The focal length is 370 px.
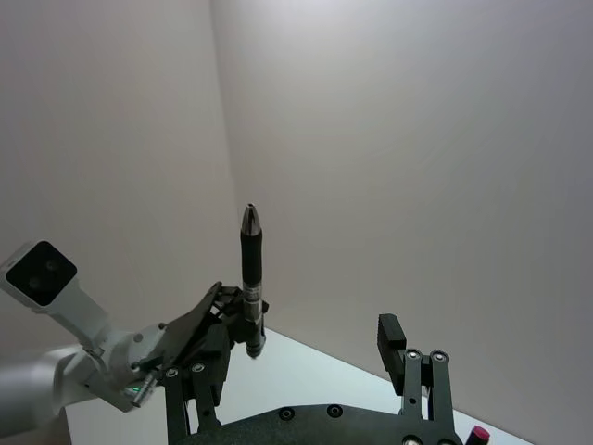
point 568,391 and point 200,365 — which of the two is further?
point 568,391

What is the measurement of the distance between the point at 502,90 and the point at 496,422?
46.7cm

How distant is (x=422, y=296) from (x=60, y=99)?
723mm

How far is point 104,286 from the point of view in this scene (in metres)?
0.74

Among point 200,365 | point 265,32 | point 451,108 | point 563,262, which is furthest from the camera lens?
point 265,32

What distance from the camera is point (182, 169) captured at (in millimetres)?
845

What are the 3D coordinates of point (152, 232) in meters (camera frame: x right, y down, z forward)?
(-0.312, 0.021, 0.801)

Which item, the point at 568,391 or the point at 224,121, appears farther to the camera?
the point at 224,121

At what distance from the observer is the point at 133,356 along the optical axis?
1.071 feet

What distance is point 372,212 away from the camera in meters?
0.64

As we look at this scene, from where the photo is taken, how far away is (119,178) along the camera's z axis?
74.2 centimetres

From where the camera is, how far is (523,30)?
421mm

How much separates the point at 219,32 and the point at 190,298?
25.82 inches

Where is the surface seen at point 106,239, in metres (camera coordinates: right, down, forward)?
(-0.379, 0.034, 0.730)

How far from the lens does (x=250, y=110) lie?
85.5cm

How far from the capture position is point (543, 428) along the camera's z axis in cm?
48.1

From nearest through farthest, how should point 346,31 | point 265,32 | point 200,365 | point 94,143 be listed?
point 200,365, point 346,31, point 94,143, point 265,32

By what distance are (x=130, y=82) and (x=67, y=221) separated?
1.006 feet

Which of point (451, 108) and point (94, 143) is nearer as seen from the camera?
point (451, 108)

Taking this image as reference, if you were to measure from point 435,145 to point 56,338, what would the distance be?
0.74 metres

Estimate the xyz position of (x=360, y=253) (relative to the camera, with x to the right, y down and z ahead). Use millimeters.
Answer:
(124, 57, 682)

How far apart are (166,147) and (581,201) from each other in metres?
0.74

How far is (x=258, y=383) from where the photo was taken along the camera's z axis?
73.1 centimetres
